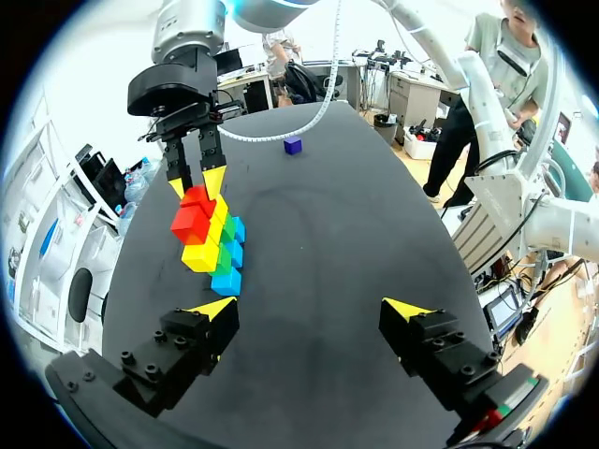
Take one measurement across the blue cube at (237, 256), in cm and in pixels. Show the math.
True span ≈ 3.8 cm
Opposite edges: (231, 241), (241, 267)
Span in pixels = sqrt((241 - 231)^2 + (267 - 241)^2) = 28 px
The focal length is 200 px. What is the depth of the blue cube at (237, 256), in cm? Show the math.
Depth = focal length * true span / span in pixels = 200 * 3.8 / 28 = 27.1 cm
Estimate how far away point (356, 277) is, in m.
0.245
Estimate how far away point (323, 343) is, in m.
0.198
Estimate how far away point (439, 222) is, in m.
0.283
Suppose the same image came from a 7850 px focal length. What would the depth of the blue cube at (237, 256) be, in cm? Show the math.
Depth = focal length * true span / span in pixels = 7850 * 3.8 / 28 = 1065.4 cm
